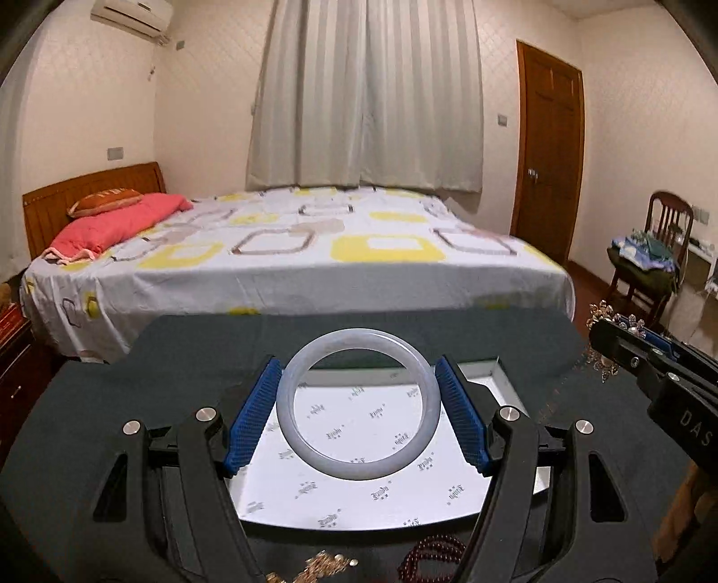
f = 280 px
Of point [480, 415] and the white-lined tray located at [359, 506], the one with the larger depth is the white-lined tray located at [359, 506].
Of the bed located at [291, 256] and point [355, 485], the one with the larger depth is the bed located at [291, 256].
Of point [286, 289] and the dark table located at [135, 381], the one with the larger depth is point [286, 289].
